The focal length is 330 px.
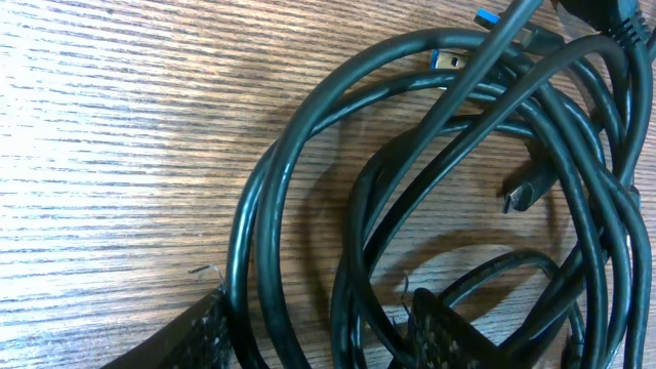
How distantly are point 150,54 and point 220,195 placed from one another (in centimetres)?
3.9

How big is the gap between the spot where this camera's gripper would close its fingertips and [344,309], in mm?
11

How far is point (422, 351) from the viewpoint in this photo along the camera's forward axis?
0.085 m

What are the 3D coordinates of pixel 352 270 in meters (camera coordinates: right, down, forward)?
(0.007, 0.024, 0.094)

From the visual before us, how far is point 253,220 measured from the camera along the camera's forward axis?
0.086 m

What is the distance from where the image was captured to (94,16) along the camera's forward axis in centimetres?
7.6

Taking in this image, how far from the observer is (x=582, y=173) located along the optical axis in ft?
0.373

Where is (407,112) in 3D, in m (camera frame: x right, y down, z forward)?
(0.026, -0.024, 0.110)

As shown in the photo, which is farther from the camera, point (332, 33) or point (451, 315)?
point (332, 33)

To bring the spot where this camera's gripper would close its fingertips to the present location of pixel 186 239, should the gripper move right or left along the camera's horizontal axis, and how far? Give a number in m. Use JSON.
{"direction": "left", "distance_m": 0.038}

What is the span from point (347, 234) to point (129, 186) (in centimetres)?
5.9

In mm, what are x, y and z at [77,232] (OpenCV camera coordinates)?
(-62, 12, 81)

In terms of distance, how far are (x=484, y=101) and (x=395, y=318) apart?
8.2cm

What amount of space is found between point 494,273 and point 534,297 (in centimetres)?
3.7

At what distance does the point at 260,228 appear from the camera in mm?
78

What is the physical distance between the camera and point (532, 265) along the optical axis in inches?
5.57

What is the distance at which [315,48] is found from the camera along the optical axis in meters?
0.096

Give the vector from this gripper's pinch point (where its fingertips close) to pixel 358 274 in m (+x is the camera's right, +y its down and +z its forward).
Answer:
(0.009, -0.009, -0.002)

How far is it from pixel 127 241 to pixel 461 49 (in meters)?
0.109

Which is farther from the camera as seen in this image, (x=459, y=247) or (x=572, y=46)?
(x=459, y=247)

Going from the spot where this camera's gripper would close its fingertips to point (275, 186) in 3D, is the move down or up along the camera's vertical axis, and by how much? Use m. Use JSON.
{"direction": "up", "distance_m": 0.034}

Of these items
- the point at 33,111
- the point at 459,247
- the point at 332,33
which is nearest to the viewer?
the point at 33,111

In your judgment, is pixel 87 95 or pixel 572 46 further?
pixel 572 46

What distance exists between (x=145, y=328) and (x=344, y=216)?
0.065 meters

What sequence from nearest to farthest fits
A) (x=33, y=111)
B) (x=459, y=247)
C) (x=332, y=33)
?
(x=33, y=111) < (x=332, y=33) < (x=459, y=247)

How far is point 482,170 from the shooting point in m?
0.125

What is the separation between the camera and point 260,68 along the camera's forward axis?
9.1cm
